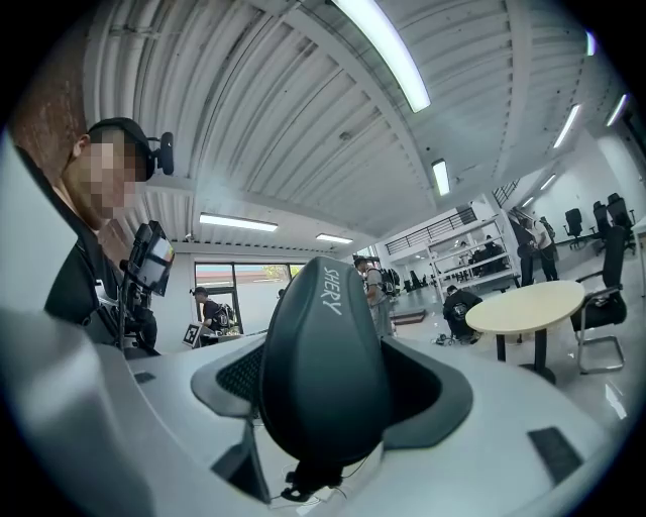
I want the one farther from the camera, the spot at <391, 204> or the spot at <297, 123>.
The spot at <391, 204>.
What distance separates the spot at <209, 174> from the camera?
4.7 feet.
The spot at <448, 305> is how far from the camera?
6.3 feet.
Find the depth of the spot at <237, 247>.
11.2 feet.
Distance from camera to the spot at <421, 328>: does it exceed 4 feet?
Yes.
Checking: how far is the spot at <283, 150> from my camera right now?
4.9 feet.
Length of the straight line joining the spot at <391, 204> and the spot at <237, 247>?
12.3 feet.
